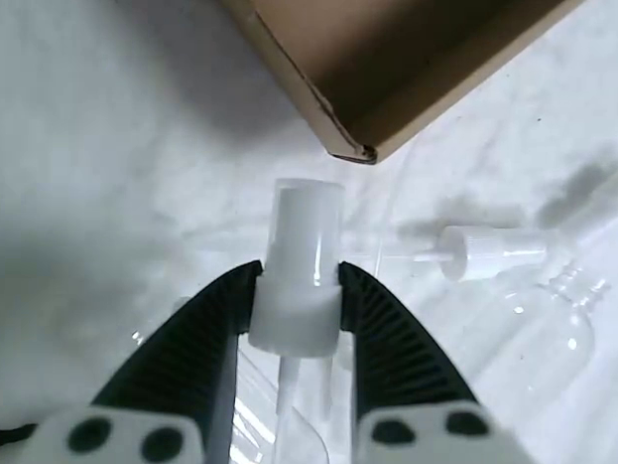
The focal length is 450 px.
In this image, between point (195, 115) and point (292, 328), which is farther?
point (195, 115)

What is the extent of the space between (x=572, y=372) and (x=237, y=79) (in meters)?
0.210

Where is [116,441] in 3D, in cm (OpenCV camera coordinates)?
(-3.0, 3.3, 7.1)

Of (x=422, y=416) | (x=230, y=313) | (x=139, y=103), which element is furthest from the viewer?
(x=139, y=103)

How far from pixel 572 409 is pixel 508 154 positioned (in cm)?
13.4

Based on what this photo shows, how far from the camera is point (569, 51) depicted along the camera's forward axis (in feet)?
0.660

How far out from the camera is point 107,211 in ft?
0.575

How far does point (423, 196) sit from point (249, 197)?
0.077m

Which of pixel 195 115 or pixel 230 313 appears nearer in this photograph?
pixel 230 313

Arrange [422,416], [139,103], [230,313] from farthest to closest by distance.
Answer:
[139,103]
[230,313]
[422,416]

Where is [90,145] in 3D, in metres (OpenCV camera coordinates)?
(-0.083, -0.033, 0.171)

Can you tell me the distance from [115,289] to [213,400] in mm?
110

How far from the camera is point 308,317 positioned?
0.403ft

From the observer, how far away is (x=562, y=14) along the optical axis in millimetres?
138

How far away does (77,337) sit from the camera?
18.0 centimetres

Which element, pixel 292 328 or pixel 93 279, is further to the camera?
pixel 93 279

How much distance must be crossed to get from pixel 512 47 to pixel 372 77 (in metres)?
0.062

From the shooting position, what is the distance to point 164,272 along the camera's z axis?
182 mm

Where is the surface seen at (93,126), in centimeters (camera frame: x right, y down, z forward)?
(-8.1, -4.0, 17.0)

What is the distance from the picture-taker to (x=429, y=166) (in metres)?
0.198

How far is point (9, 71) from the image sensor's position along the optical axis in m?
0.163

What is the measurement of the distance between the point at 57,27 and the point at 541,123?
0.203m

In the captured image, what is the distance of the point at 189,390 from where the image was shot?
0.087 m
